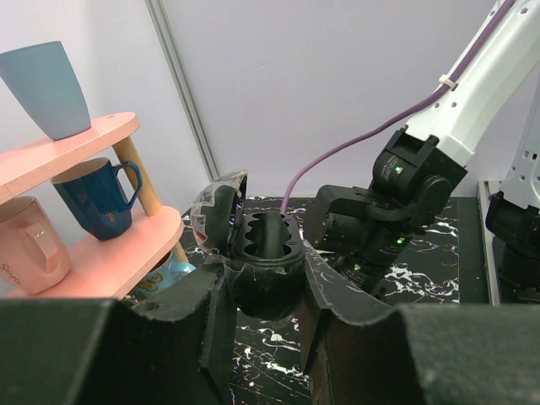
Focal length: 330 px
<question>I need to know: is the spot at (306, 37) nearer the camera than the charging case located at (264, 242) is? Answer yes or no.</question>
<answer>No</answer>
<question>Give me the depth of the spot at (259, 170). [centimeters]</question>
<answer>98.8 cm</answer>
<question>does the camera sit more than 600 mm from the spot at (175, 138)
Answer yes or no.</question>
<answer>Yes</answer>
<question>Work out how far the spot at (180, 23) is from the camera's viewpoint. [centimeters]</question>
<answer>83.4 cm</answer>
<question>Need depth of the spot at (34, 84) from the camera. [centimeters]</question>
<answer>37.8 cm</answer>
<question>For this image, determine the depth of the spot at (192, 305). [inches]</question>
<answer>2.9 in</answer>
